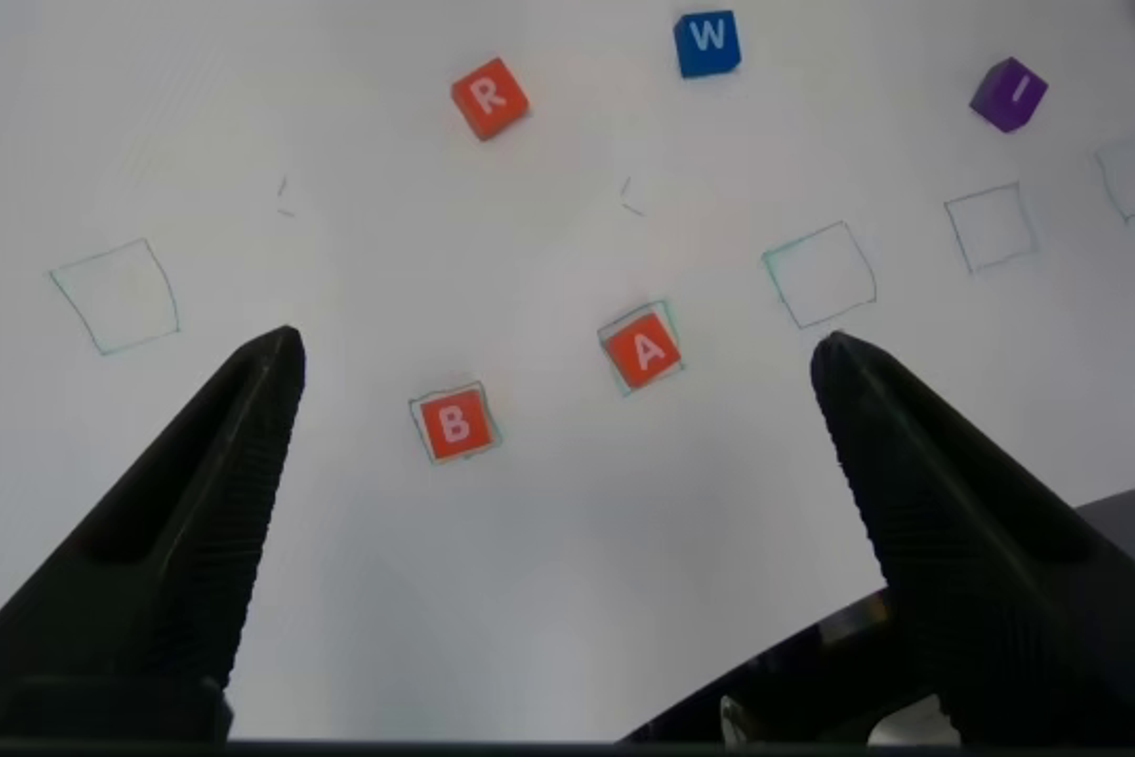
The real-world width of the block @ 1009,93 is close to 0.034m.
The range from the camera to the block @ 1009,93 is 0.393m.
